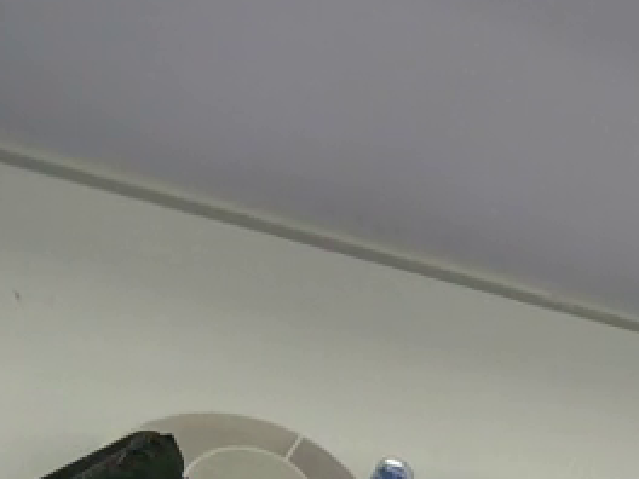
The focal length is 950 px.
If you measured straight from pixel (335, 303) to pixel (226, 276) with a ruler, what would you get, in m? 0.082
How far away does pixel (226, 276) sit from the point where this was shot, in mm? 715
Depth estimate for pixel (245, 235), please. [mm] 762
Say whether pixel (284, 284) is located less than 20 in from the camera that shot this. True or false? False.
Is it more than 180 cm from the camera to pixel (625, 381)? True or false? False.
